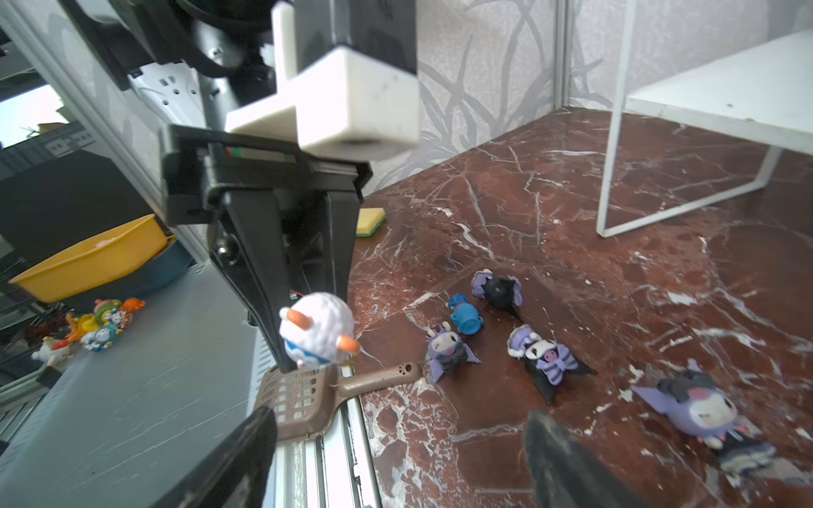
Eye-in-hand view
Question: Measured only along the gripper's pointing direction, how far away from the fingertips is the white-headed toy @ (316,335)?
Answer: around 2.5 centimeters

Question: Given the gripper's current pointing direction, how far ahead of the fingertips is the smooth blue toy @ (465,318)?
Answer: around 19.1 centimeters

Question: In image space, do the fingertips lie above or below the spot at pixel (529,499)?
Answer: above

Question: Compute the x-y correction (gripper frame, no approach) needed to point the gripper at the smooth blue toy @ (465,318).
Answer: 7.9 centimeters to the right, 11.2 centimeters down

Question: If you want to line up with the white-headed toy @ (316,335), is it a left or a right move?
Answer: left

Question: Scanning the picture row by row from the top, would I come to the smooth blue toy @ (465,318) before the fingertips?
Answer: yes

